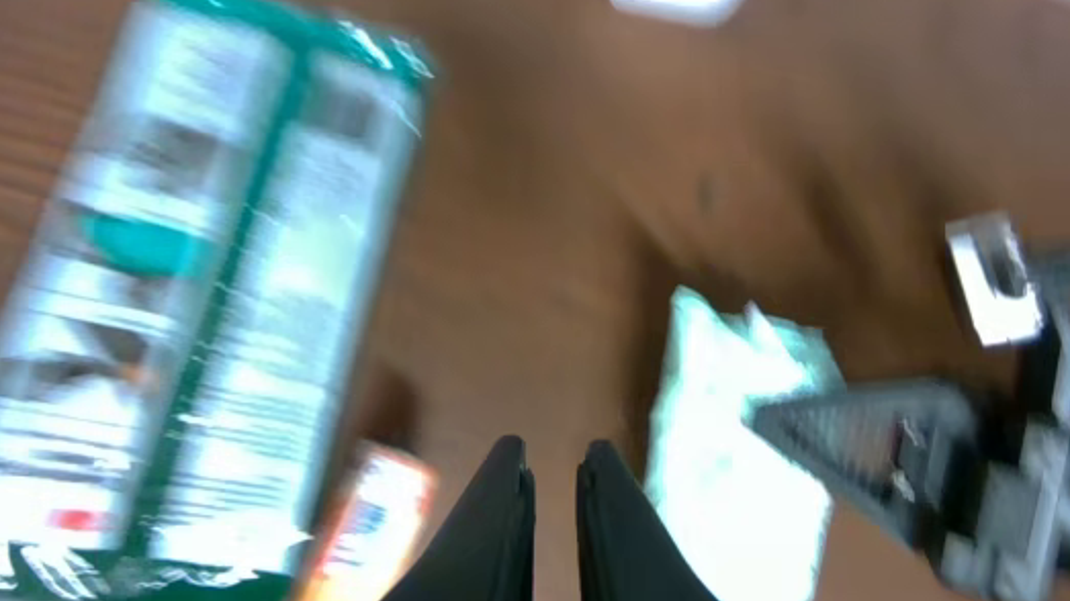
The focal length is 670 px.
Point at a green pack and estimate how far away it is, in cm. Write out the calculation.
Location: (123, 491)
Edge pixels: (18, 276), (347, 377)
Span in pixels = √((347 - 18)² + (377 - 276)²) = 344 px
Physical span ≈ 14.4 cm
Distance from the camera = focal length × physical span / span in pixels = 670 × 14.4 / 344 = 28.0 cm
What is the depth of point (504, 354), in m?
0.34
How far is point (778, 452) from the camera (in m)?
0.28
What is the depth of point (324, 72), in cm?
33.3
